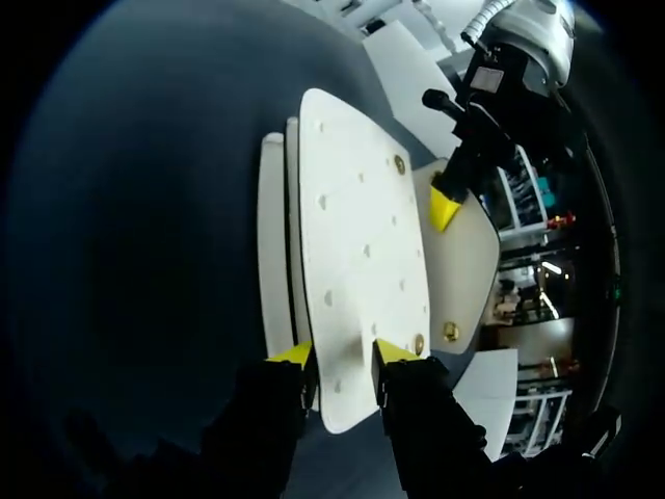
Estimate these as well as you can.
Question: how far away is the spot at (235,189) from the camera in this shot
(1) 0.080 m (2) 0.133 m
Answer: (2)

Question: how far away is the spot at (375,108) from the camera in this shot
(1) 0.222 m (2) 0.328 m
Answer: (2)

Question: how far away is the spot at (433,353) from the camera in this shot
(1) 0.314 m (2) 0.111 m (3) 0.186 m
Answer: (1)

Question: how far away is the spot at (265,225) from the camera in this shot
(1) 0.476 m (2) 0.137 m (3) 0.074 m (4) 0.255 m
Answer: (2)

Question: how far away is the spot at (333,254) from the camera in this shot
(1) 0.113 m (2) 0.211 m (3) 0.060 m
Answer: (1)

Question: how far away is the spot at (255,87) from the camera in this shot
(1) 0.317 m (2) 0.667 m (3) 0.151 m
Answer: (3)

